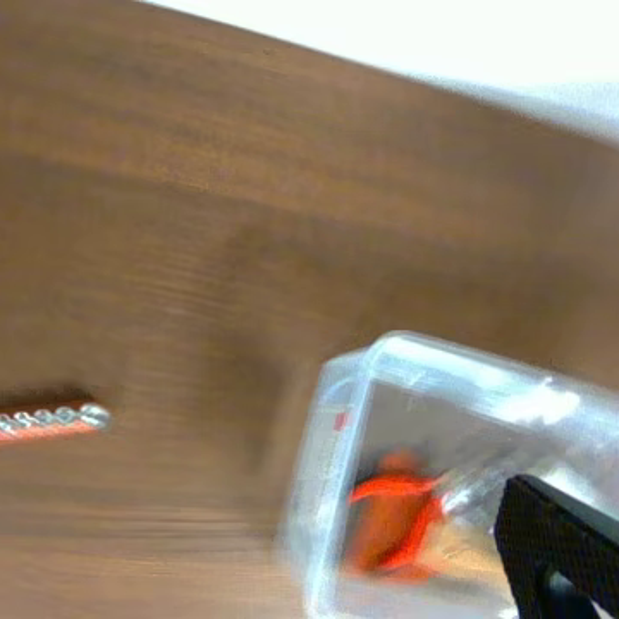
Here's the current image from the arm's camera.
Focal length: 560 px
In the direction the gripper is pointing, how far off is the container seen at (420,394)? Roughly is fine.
It's 31 centimeters.

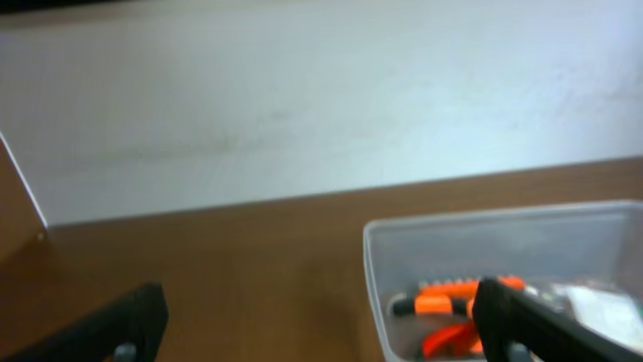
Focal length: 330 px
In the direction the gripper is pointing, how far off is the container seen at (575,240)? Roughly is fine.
It's 24 centimeters.

